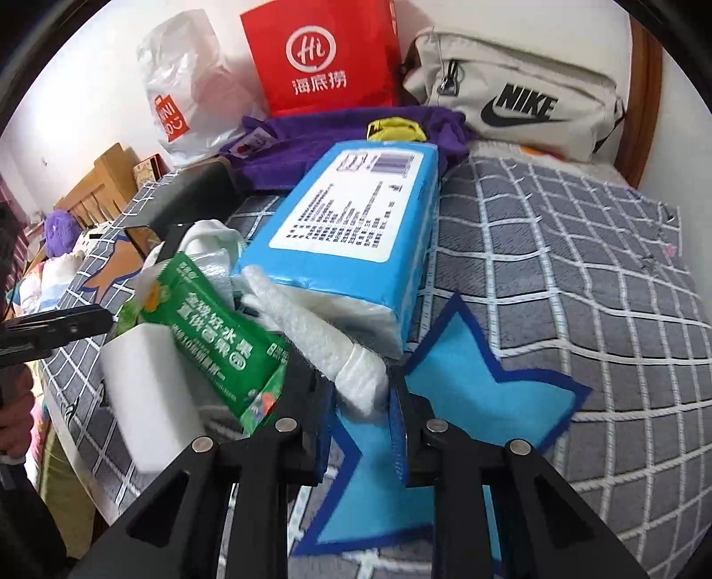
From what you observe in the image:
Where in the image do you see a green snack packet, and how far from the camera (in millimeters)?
(217, 330), 141 millimeters

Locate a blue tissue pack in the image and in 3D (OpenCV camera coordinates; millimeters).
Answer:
(356,231), at (-3, -35, 132)

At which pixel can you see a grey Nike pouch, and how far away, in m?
[516, 99], 0.253 m

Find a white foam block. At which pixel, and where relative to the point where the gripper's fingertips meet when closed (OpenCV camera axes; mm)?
(147,392), offset (-116, 11, -21)

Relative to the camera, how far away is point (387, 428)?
0.126m

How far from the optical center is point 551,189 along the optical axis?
0.236 meters

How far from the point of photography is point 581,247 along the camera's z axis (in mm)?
173

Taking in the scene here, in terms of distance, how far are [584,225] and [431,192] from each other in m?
0.173

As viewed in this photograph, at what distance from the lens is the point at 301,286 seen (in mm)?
119

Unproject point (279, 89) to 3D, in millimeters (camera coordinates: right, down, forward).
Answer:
(-143, -370, 353)

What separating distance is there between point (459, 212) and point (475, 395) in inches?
6.20

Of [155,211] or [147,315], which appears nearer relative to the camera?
[147,315]

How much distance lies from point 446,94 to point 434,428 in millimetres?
417

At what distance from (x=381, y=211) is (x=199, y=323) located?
121 millimetres

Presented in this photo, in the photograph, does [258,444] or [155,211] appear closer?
[258,444]

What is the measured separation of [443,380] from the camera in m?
0.137

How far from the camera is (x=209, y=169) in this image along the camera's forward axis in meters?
0.231

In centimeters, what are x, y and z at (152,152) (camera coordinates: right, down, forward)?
(-70.6, -51.0, 61.6)

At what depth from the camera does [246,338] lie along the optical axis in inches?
5.52

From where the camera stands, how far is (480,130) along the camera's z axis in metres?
0.315

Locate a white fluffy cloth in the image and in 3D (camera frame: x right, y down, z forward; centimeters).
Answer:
(360, 377), at (-0.1, 2.8, 10.1)

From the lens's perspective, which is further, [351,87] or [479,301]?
[351,87]
